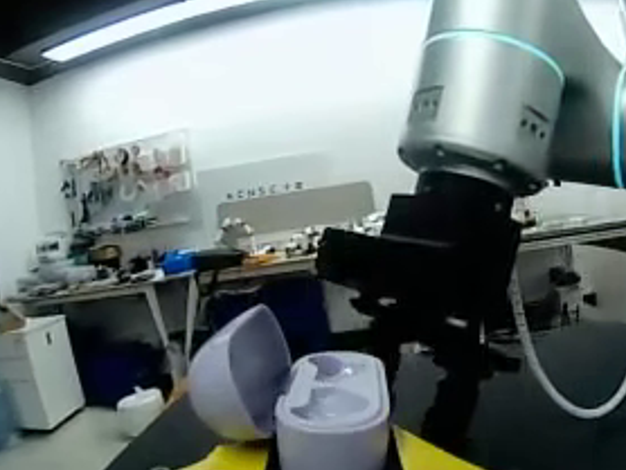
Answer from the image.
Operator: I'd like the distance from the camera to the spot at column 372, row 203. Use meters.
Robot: 3.06 metres
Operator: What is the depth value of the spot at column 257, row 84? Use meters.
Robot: 3.21 metres
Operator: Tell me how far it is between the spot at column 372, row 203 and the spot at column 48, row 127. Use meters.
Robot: 2.75 metres
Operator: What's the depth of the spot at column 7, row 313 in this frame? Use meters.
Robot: 2.29 metres
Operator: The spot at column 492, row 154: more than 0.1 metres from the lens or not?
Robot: yes
